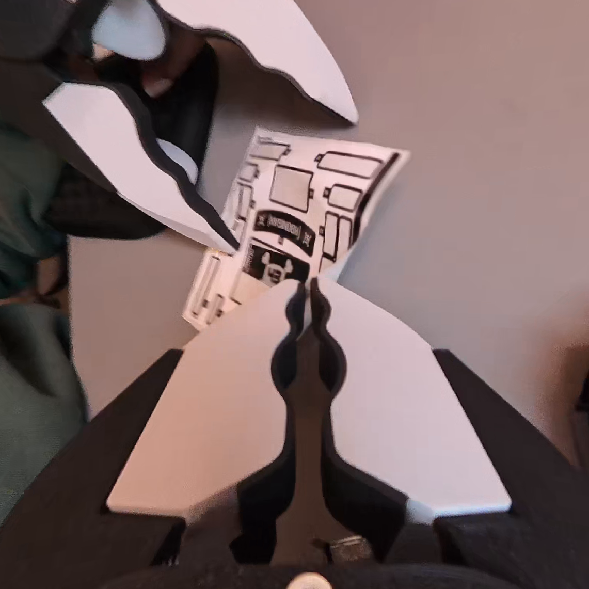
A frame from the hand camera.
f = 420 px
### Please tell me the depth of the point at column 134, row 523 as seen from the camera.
6 cm

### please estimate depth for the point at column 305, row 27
15 cm

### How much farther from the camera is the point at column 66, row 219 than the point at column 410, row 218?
14 cm

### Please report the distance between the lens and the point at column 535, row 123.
13 cm

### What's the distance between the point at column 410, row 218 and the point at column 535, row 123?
5 cm

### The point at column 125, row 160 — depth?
18 cm

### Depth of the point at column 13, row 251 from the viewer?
35 cm

